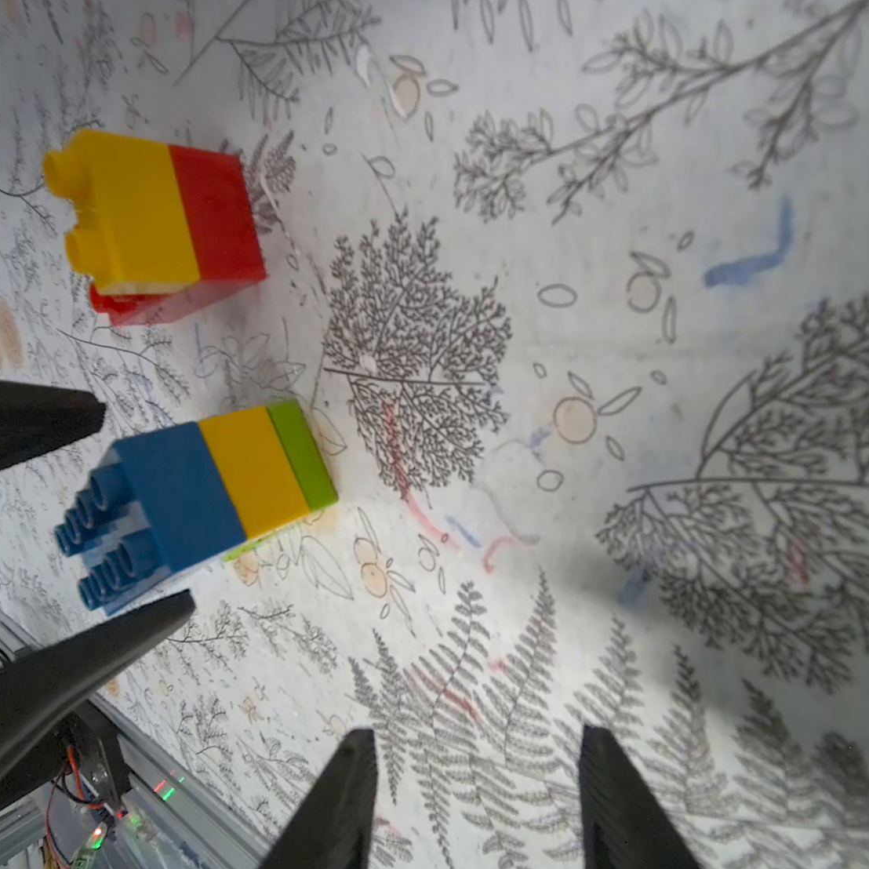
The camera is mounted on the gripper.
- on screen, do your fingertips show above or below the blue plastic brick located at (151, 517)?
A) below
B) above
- A) below
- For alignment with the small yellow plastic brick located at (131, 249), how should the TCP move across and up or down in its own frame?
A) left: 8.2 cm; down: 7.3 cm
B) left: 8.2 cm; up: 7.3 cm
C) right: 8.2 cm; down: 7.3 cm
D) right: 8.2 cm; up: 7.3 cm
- B) left: 8.2 cm; up: 7.3 cm
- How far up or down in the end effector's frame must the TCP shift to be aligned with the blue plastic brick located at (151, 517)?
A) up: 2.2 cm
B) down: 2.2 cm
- A) up: 2.2 cm
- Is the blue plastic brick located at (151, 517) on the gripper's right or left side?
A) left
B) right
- A) left
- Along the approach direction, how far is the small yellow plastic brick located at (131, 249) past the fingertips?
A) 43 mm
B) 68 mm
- B) 68 mm
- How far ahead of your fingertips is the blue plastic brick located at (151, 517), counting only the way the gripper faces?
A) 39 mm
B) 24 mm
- A) 39 mm
